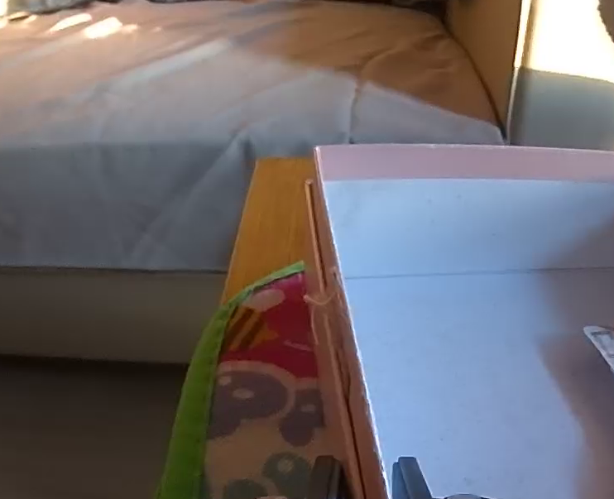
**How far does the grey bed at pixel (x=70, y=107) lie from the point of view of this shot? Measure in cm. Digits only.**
69.3

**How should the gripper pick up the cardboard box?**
Grip one of its thin side walls gently so that the cardboard doesn't crush or tear.

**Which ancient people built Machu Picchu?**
The Incas

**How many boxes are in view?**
One box.

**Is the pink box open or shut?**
The pink box is open at the top.

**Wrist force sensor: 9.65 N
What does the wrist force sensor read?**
The wrist force sensor reads 9.65 N.

